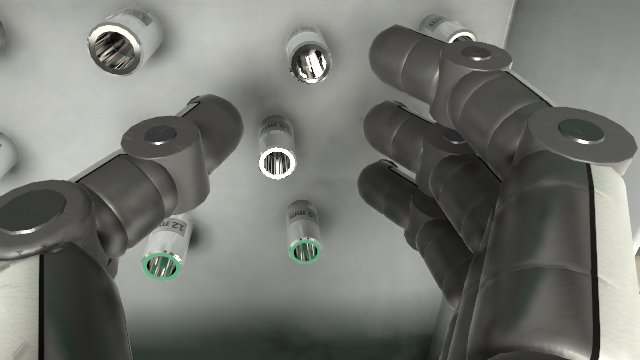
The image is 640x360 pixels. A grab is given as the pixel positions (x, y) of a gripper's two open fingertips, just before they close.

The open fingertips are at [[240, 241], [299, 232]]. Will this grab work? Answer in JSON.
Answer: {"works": false, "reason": "finger_hits_object"}

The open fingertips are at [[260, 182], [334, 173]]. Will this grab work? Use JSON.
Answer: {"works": false, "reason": "misses"}

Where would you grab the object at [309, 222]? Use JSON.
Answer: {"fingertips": [[267, 224], [337, 216]]}

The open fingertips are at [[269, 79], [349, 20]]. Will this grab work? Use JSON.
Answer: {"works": true}

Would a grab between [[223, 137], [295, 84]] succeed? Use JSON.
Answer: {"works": false, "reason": "finger_hits_object"}

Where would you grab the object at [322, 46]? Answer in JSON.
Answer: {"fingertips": [[263, 60], [348, 34]]}

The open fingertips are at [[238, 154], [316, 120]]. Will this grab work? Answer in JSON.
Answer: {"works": true}

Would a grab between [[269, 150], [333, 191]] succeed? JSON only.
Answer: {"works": false, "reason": "finger_hits_object"}

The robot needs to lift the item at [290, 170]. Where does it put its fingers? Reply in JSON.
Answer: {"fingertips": [[236, 138], [316, 136]]}

